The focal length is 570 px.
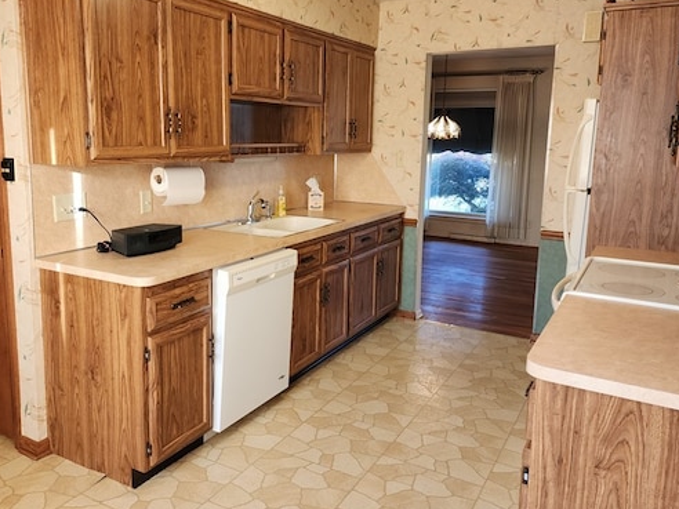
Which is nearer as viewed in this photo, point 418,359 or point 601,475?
point 601,475

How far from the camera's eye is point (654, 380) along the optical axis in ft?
4.61

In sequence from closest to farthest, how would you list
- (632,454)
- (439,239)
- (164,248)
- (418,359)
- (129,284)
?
(632,454) < (129,284) < (164,248) < (418,359) < (439,239)

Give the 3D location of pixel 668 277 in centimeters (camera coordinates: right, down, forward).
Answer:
(134, 9, 241)

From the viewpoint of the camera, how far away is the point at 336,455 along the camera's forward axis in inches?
107

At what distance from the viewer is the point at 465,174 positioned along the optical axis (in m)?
8.84

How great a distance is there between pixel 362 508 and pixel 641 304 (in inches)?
52.0

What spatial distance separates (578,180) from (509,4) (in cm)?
157

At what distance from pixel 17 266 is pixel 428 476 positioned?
2033 mm

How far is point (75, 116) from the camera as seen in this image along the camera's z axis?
223cm

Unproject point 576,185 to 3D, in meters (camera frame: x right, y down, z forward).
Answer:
(1.37, -0.40, 3.36)

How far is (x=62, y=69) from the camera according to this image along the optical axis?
2.21m

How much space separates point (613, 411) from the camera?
4.66 ft

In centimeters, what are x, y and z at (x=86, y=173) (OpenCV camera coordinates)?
(-118, -38, 258)

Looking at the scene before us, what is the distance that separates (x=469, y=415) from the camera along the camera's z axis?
316 centimetres

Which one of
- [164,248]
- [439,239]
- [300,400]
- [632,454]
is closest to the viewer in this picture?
[632,454]

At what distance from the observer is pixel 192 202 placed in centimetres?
295

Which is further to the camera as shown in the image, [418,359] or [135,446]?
[418,359]

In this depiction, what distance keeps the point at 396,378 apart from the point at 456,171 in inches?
231

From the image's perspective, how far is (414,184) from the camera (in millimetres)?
4560

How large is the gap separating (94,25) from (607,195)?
104 inches

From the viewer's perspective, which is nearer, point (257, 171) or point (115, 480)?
point (115, 480)

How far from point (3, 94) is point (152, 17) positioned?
2.36ft
